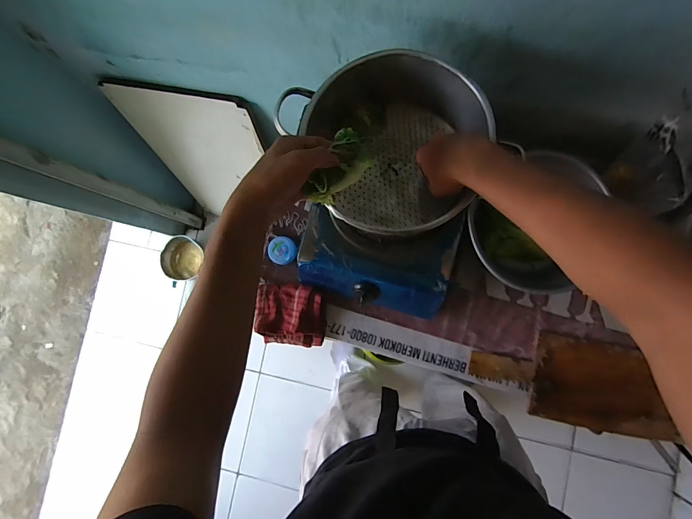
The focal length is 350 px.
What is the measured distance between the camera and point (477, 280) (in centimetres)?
68.3

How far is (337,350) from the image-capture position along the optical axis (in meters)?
1.326

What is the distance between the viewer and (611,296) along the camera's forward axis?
0.906 ft

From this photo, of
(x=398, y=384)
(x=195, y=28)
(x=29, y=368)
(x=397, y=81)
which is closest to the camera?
(x=397, y=81)

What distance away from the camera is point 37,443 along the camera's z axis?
157.7 centimetres

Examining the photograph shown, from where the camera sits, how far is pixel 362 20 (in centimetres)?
51.5

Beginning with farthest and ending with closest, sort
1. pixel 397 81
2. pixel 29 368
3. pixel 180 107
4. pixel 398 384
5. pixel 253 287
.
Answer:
pixel 29 368
pixel 398 384
pixel 180 107
pixel 397 81
pixel 253 287

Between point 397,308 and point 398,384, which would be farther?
point 398,384

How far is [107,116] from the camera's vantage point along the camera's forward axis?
951 millimetres

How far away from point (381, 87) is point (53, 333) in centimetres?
174.4

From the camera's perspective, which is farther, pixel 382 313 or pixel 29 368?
pixel 29 368

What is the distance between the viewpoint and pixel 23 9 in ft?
2.123

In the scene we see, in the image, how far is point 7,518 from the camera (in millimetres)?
1574

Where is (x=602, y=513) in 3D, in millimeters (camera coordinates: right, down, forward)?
(813, 805, 1112)

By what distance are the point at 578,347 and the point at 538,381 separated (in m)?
0.097

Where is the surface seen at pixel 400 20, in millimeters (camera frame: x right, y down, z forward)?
(78, -342, 502)

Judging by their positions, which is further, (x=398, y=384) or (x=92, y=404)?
(x=92, y=404)

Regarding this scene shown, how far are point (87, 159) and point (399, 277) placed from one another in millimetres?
882

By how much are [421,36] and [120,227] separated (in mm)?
1474

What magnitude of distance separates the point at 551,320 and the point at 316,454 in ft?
1.630

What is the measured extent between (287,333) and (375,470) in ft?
1.231

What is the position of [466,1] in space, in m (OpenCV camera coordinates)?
(0.156, -0.334, 0.455)

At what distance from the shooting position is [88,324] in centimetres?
148.9
